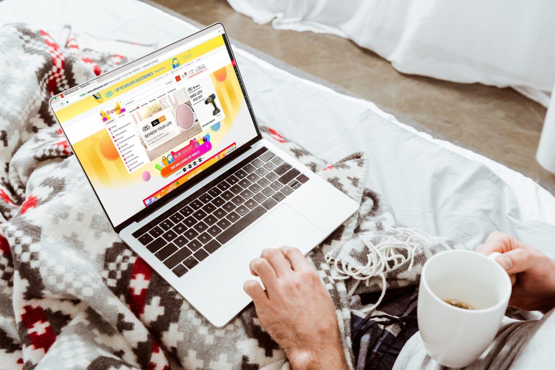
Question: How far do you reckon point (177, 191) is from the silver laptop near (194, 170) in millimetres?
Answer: 43 millimeters

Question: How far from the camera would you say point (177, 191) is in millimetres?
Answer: 1017 millimeters

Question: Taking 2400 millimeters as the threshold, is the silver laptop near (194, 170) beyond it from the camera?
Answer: No

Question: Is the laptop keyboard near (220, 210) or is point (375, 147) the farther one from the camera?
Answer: Point (375, 147)

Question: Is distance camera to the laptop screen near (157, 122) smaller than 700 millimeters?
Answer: No

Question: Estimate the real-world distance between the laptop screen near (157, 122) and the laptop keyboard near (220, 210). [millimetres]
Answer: 160 millimeters

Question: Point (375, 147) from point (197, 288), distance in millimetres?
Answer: 474 millimeters

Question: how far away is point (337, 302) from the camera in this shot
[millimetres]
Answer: 935 millimeters

